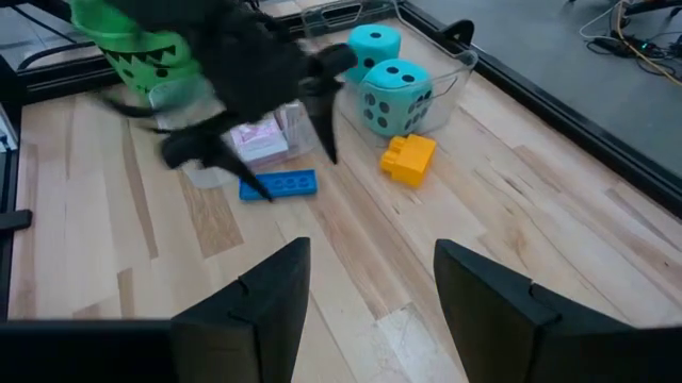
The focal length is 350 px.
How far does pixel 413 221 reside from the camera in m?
0.42

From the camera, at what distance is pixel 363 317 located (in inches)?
13.69

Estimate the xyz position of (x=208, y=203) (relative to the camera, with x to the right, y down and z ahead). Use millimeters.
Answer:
(-166, 12, 436)

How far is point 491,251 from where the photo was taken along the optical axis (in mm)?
400

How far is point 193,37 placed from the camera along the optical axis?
24.5 cm

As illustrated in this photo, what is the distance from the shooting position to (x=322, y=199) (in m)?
0.44

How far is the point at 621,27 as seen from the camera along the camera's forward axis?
2617 millimetres

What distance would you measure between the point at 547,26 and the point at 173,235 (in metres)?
3.28

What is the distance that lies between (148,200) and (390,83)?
349 millimetres

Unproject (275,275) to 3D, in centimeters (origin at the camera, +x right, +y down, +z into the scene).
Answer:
(-1.4, 1.8, 7.8)

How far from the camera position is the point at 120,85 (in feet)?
1.95

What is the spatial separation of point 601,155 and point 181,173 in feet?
1.95

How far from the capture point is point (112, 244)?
397 mm

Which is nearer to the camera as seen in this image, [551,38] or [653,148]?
[653,148]

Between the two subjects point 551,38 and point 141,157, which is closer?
point 141,157

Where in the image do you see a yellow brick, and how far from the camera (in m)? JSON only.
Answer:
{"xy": [410, 157], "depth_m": 0.452}

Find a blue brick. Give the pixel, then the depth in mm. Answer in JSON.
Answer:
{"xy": [278, 185], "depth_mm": 439}

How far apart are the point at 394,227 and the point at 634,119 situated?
233.9 cm

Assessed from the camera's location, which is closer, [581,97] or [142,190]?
[142,190]
